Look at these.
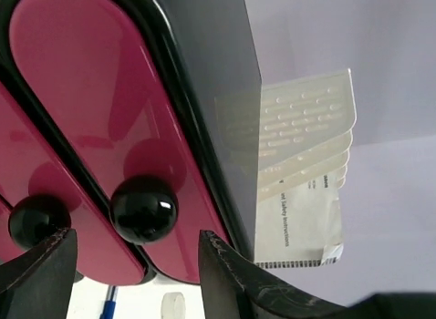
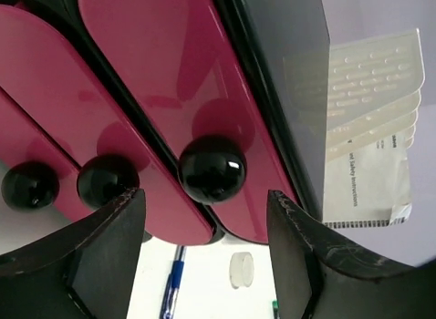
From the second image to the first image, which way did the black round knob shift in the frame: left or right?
Left.
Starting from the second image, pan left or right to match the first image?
Right.
